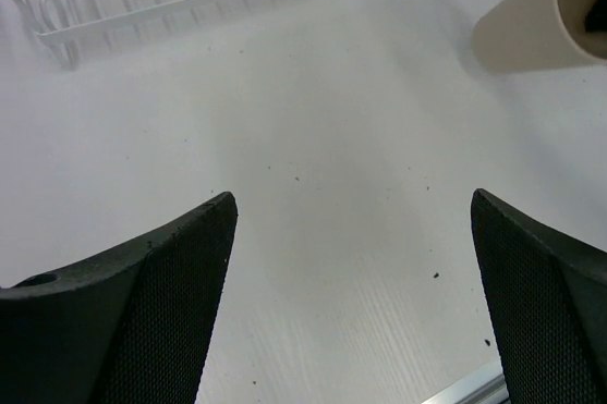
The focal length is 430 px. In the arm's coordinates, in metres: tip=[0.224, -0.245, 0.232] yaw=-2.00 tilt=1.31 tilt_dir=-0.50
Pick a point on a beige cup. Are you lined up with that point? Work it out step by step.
Beige cup: pixel (534, 31)
Spot straight below the gripper: (290, 278)
Gap right in the image ≈ 0.157 m
Gap up in the image ≈ 0.162 m
Image right, in the arm's axes = (cos(yaw), sin(yaw)) = (cos(-2.00), sin(-2.00)) = (-0.416, -0.909)
Image up, in the arm's axes = (-sin(yaw), cos(yaw)) = (0.909, -0.416)
Move = gap right * image right + gap up * image up = 0.157 * (-0.416, -0.909) + 0.162 * (0.909, -0.416) = (0.082, -0.210) m
Goal = tip + move = (0.224, -0.245) + (0.082, -0.210) = (0.306, -0.455) m
Distance to move = sqrt(0.082^2 + (-0.210)^2) = 0.225 m
Lined up (within 0.02 m)? 0.225 >= 0.02, so no
